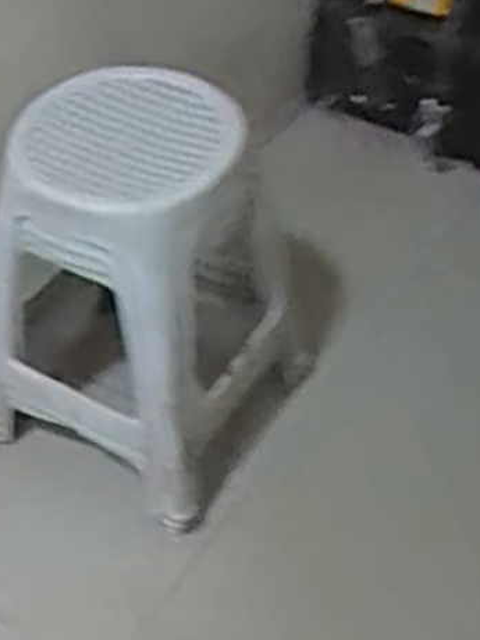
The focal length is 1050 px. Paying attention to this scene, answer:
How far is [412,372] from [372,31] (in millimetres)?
572

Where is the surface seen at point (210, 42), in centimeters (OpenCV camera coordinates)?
(-5.6, -48.5, 191.9)

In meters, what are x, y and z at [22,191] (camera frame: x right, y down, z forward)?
(-0.238, -0.141, 1.155)

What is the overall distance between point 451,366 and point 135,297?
0.571 metres

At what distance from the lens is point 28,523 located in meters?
1.422

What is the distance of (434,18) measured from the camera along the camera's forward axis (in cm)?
170.5

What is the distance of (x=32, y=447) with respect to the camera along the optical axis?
1.470m

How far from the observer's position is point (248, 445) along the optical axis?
1.501 m

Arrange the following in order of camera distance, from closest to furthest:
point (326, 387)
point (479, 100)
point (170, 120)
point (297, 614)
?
point (170, 120), point (297, 614), point (326, 387), point (479, 100)

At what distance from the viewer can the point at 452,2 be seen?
1678mm

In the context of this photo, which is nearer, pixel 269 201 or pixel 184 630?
pixel 184 630

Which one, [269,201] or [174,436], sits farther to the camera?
[269,201]

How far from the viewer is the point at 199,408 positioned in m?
1.368

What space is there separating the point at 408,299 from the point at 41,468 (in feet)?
2.122

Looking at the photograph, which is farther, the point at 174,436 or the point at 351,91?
the point at 351,91

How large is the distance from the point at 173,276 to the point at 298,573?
422 mm

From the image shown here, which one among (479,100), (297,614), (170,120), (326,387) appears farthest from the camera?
(479,100)

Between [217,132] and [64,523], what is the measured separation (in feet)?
1.907

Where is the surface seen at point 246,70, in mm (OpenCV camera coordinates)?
(8, -442, 1947)

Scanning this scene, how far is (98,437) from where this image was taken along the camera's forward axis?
4.558 ft

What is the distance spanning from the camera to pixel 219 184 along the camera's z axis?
115.0 cm

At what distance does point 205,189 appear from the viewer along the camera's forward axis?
1.147m

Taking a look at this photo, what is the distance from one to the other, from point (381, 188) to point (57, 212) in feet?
2.845
